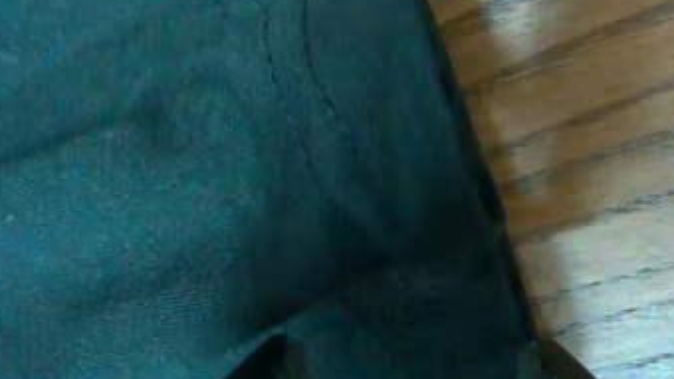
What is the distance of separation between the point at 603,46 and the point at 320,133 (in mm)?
50

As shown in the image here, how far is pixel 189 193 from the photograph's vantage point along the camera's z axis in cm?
12.6

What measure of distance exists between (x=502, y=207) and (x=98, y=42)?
7.9 centimetres

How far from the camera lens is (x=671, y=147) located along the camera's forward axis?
102mm

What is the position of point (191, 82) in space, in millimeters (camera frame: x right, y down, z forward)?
(-26, -19, 118)

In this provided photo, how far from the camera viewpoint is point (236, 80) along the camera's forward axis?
0.115m

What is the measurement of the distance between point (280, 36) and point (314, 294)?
49 mm

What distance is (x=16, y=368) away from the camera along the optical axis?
0.152 meters

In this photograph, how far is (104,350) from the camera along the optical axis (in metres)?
0.144

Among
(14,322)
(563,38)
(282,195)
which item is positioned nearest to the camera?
(563,38)

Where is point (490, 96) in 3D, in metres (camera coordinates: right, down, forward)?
(0.026, -0.016, 0.107)

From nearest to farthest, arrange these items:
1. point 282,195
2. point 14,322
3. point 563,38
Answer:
point 563,38
point 282,195
point 14,322

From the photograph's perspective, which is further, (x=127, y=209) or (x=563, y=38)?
(x=127, y=209)

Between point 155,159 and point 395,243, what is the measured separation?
0.048 m

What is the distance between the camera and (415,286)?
0.121m

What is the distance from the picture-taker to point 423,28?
0.104 meters

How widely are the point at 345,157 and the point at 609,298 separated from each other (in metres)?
0.054

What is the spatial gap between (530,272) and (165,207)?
2.77 inches

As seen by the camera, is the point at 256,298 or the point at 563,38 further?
the point at 256,298

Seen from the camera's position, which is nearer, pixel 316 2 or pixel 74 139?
pixel 316 2

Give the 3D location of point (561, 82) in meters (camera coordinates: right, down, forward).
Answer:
(0.037, -0.018, 0.103)

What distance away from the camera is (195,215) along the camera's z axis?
128 millimetres

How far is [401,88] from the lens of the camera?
0.108 m
